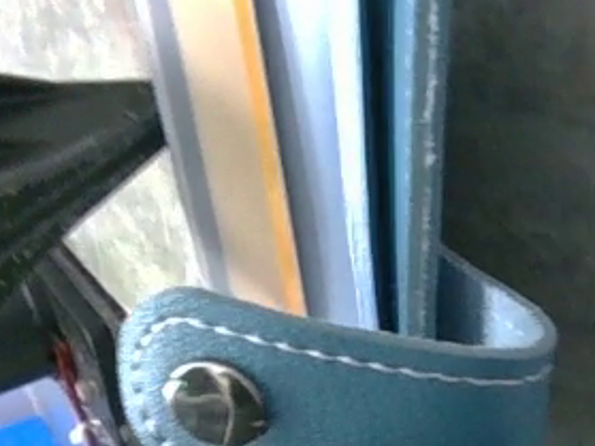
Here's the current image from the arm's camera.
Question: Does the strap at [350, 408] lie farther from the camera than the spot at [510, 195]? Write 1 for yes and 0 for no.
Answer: 0

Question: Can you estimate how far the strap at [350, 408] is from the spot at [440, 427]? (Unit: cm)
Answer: 0.9 centimetres.

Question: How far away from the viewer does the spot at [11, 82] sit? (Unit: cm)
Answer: 24.2 centimetres.

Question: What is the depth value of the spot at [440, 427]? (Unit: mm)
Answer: 86 millimetres.

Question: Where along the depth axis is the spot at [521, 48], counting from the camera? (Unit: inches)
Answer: 4.8 inches.

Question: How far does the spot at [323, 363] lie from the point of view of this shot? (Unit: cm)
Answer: 8.6 centimetres.

